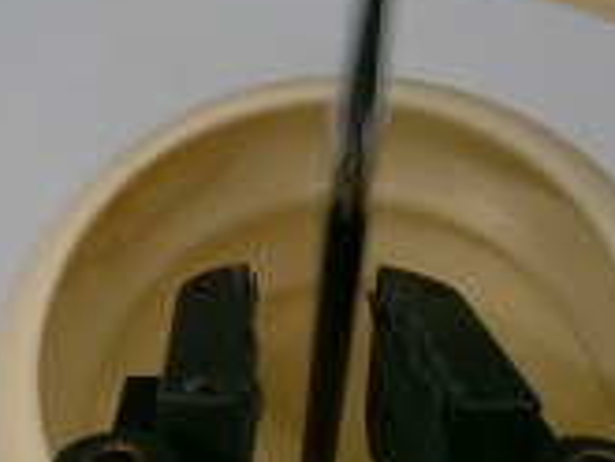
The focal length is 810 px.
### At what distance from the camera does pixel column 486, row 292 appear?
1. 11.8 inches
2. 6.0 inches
2

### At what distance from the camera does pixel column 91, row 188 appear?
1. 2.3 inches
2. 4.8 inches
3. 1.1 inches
2

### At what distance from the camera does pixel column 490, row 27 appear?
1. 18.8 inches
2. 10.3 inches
2

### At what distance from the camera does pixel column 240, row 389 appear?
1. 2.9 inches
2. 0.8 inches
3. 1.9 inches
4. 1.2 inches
1

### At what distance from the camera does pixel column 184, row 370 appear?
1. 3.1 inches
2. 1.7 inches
1

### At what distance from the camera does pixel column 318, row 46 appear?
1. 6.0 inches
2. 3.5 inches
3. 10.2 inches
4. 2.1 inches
3

